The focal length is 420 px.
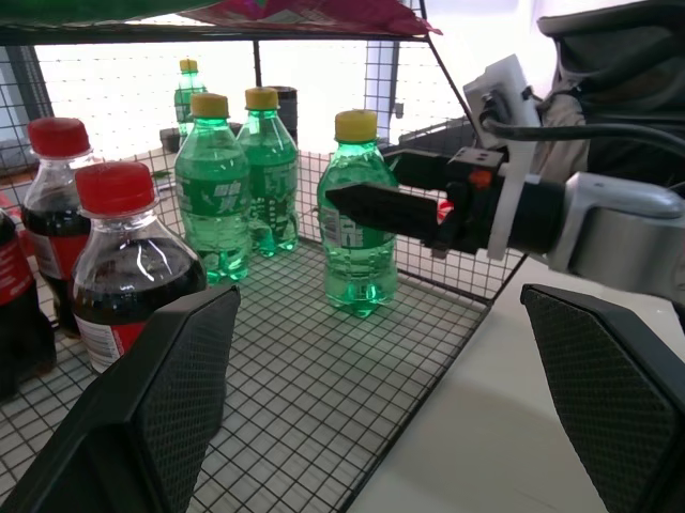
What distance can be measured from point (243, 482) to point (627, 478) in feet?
0.658

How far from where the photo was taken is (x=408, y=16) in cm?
26.4

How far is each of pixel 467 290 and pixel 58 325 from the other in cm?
32.8

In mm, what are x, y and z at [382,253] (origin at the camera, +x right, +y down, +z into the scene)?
(32, -3, 334)

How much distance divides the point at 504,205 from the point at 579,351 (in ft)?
0.564

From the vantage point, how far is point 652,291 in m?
0.224

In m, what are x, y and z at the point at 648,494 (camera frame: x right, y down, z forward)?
(0.045, 0.035, 0.062)

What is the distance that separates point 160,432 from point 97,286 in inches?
5.71

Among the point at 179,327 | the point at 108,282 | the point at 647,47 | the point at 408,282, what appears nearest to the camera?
the point at 179,327

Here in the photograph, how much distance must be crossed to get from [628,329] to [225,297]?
77mm

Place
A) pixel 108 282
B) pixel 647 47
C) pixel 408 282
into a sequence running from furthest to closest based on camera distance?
pixel 647 47, pixel 408 282, pixel 108 282

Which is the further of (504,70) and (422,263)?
(422,263)

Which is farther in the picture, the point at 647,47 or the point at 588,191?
the point at 647,47

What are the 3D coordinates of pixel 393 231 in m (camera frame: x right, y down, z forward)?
(0.033, -0.017, 0.276)

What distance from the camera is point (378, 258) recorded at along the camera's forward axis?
0.334m

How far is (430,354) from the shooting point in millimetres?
315

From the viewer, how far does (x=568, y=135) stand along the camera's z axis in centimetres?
20.6

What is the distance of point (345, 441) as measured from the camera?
0.808ft

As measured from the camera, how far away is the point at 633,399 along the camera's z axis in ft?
0.211

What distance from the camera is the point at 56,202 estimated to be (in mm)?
248

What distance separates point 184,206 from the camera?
1.132 feet

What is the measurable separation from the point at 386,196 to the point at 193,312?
0.201 m

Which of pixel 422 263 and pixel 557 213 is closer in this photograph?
pixel 557 213
